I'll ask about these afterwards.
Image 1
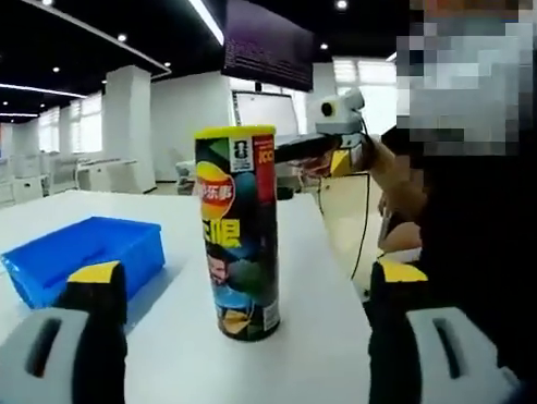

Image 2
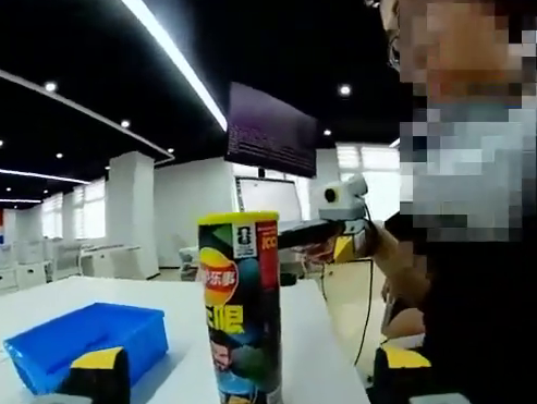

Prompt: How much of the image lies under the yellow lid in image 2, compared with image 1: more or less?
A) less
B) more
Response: A

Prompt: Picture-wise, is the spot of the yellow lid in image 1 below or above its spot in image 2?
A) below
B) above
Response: B

